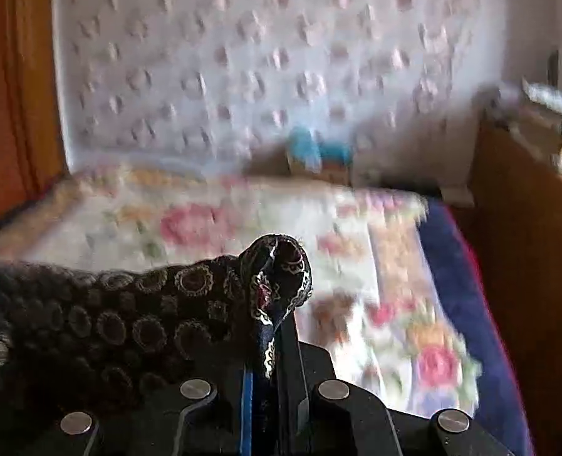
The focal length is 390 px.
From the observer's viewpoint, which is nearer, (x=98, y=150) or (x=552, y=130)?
(x=552, y=130)

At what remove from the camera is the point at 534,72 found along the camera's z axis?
1744 mm

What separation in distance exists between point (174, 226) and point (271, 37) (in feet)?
3.764

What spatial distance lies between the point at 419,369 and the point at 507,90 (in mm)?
1743

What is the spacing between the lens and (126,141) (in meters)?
1.975

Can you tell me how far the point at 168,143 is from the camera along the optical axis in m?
1.991

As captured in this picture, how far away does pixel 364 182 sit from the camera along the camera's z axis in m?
2.088

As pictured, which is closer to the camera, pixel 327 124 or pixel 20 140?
pixel 20 140

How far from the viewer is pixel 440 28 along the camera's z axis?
1.742 metres

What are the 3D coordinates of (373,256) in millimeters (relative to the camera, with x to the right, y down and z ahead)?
(270, 84, 1137)

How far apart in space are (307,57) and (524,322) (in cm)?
154.5

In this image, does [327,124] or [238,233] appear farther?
[327,124]

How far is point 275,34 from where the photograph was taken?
1773 millimetres

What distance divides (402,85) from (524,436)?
1.713 meters

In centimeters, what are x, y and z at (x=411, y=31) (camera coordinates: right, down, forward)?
(67.5, -98.8, 175.6)

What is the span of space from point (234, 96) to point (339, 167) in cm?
66.4

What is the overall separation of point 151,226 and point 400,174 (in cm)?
140.9

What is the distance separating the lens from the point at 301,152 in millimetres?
2019

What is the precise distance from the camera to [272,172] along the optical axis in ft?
6.781

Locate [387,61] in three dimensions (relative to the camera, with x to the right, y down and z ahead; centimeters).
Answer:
(54.7, -83.3, 182.4)

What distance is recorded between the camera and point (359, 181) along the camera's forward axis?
2.084 meters
